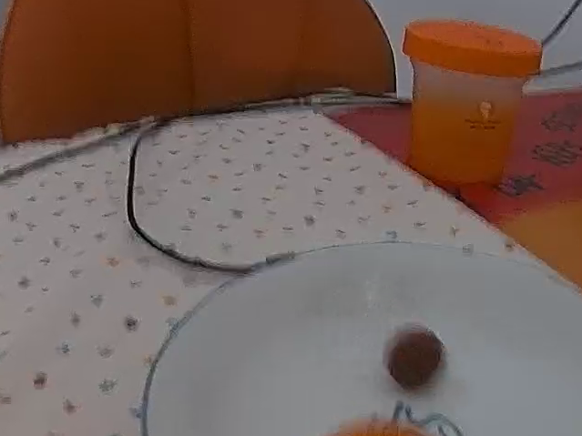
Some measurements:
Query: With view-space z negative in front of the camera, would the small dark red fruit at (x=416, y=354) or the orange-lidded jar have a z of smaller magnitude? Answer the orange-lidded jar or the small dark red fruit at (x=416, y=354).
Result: the small dark red fruit
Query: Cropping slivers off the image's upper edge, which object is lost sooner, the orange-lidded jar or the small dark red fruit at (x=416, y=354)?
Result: the orange-lidded jar
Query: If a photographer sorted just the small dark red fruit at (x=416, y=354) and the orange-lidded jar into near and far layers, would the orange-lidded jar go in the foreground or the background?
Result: the background
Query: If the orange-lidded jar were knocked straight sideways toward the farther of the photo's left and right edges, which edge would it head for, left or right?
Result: left
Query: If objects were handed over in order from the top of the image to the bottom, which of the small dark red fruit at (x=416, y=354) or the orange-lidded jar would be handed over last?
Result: the small dark red fruit
